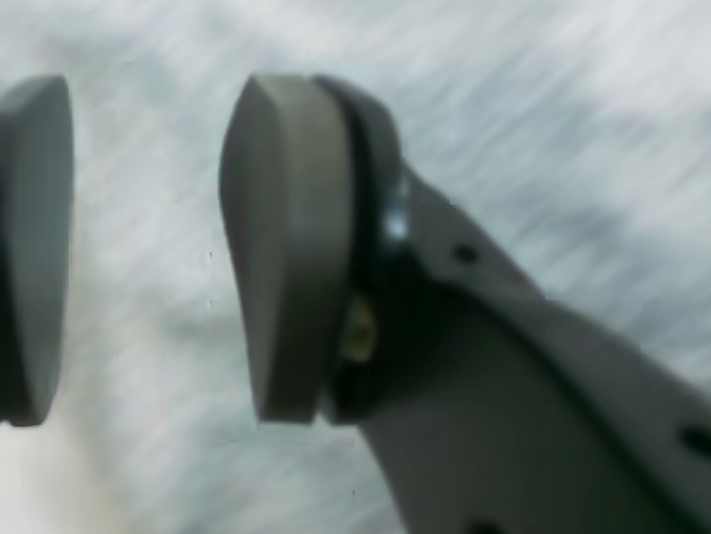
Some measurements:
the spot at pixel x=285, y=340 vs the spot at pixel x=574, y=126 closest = The spot at pixel x=285, y=340.
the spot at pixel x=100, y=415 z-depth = 20.7 centimeters.
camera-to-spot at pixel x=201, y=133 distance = 20.5 centimeters.
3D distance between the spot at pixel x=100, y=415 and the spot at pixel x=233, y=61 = 9.8 centimeters.
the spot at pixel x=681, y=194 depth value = 20.6 centimeters.
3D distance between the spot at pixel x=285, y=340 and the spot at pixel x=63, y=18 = 15.4 centimeters.
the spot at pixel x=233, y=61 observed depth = 20.6 centimeters.
